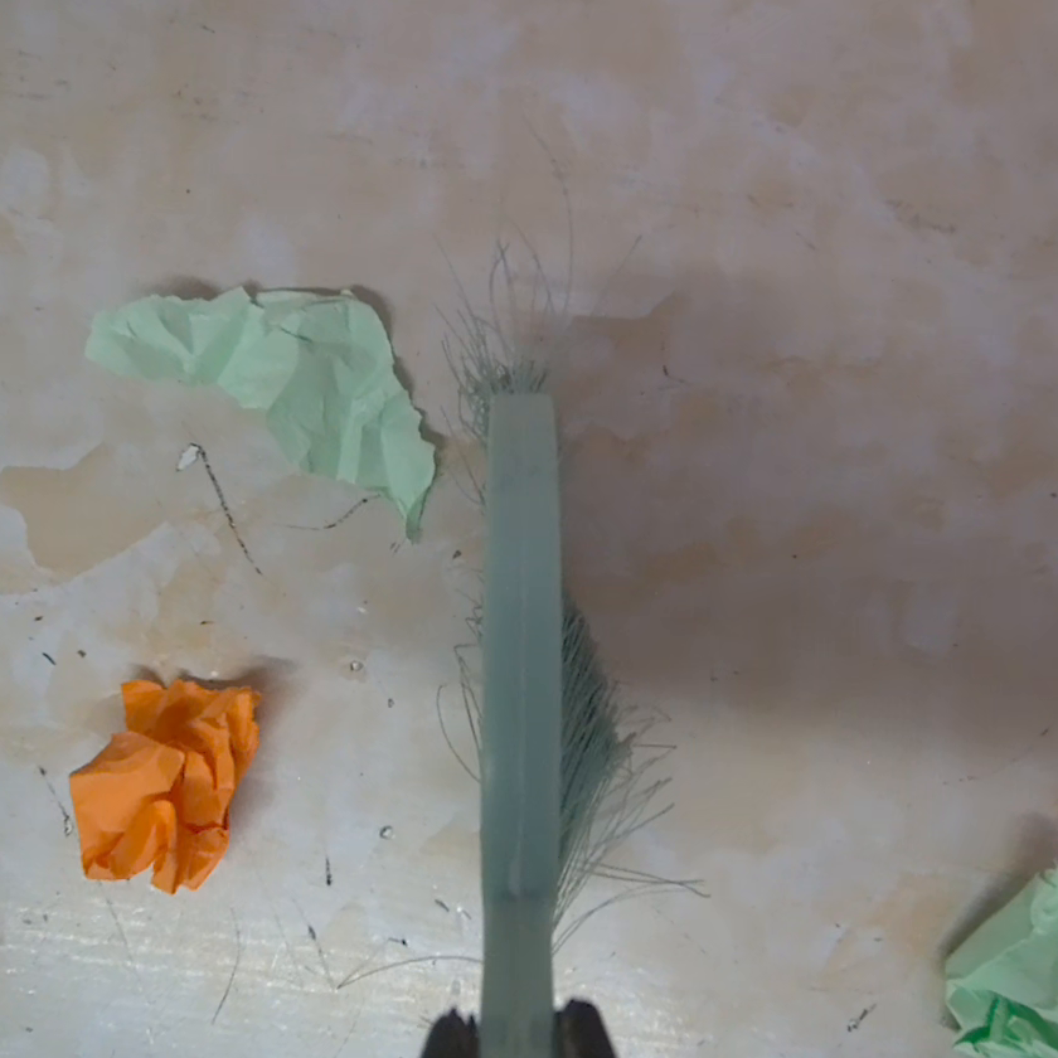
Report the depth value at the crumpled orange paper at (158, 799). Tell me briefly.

The depth is 19.4cm.

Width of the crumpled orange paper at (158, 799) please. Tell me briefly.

Around 3.3cm, I'd say.

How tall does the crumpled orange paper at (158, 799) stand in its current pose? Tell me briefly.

It stands 2.0cm high.

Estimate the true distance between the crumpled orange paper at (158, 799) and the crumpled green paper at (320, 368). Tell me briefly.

I'd say 10.4cm.

